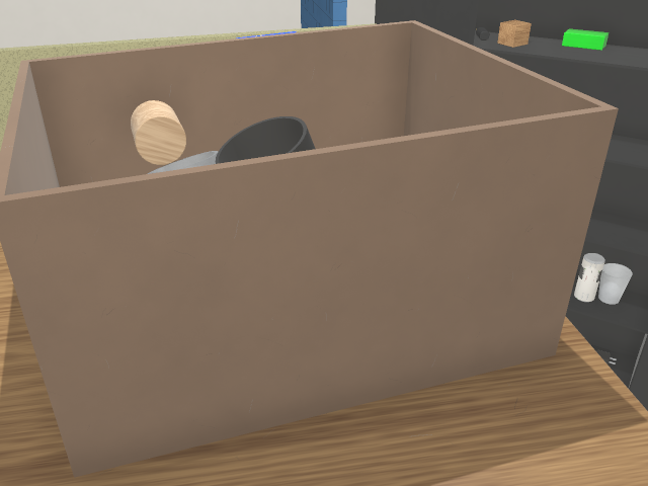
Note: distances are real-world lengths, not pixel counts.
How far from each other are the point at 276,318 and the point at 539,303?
220 mm

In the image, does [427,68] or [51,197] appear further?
[427,68]

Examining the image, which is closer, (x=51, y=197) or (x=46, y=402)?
(x=51, y=197)

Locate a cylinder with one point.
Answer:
(157,133)

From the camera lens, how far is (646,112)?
1605 millimetres

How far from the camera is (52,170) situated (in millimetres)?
584

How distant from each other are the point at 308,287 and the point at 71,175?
0.332 metres

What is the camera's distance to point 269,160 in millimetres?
367

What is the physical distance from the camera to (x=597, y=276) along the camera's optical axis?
174.3 centimetres

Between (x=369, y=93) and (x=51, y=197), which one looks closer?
(x=51, y=197)

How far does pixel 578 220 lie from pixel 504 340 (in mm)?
113

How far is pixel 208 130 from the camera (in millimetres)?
649

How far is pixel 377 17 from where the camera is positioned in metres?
1.645

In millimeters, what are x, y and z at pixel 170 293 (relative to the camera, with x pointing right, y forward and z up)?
(-96, 387, -31)

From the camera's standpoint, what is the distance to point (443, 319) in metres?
0.483

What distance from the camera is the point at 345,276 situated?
429 mm

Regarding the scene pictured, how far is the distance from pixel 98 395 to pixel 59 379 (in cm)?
2.9

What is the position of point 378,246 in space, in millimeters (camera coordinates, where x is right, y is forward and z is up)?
(36, 425, -2)
